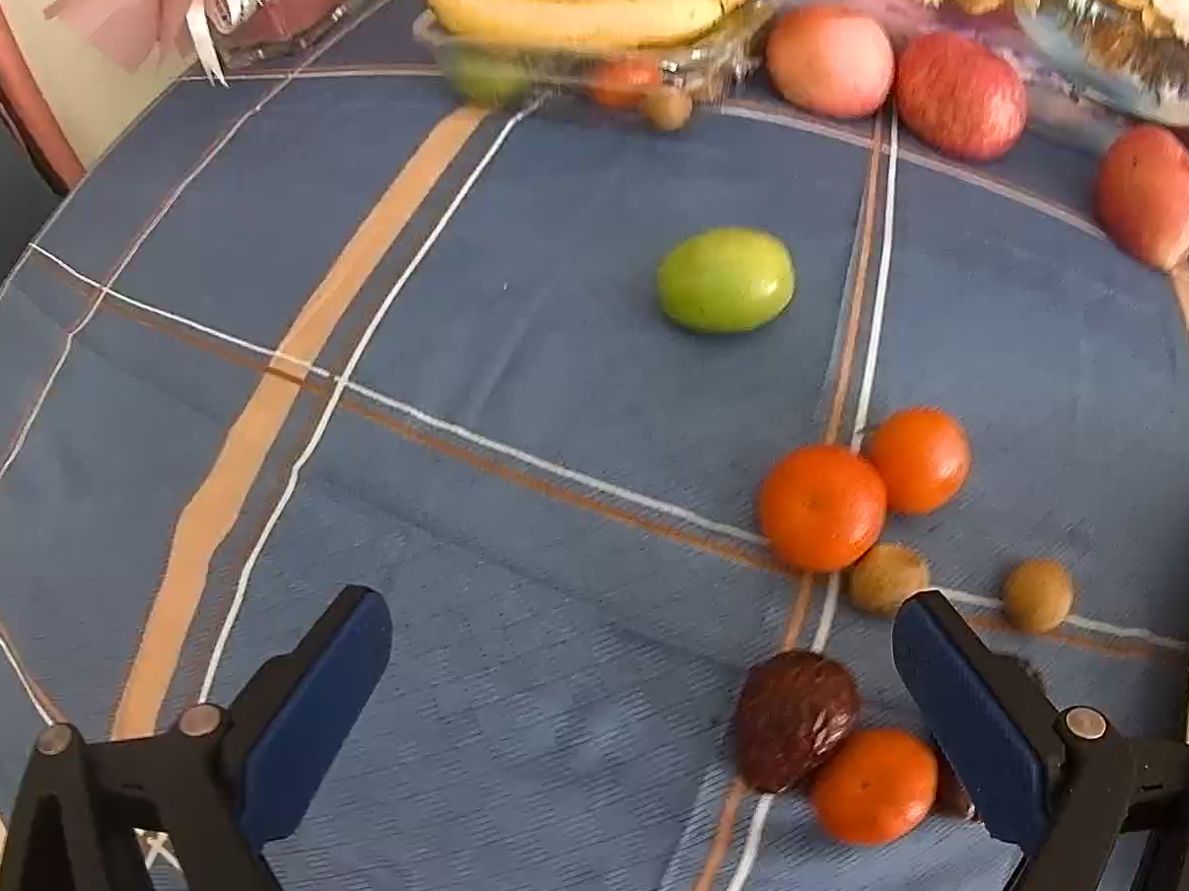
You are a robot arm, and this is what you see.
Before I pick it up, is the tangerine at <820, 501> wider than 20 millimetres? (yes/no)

yes

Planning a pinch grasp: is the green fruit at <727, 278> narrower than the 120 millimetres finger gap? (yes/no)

yes

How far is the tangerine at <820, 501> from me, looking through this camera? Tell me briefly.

I'd estimate 172 millimetres.

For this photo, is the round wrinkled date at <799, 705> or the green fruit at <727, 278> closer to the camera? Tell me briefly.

The round wrinkled date sits closer.

